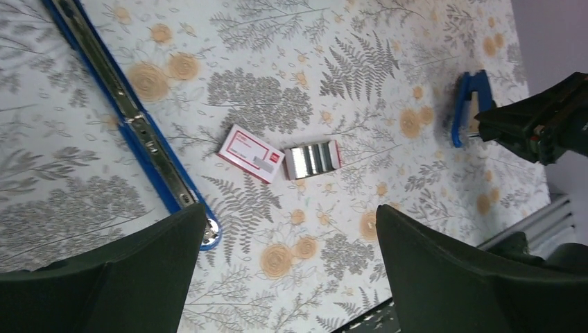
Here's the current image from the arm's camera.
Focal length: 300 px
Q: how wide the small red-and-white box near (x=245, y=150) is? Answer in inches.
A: I'd say 1.5 in.
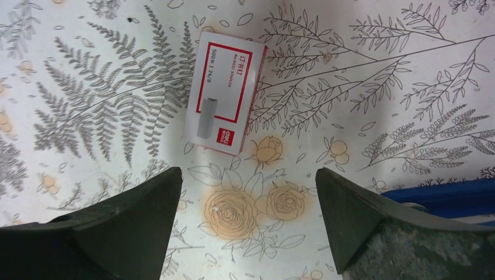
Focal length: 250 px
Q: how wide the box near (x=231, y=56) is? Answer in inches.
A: I'd say 1.6 in.
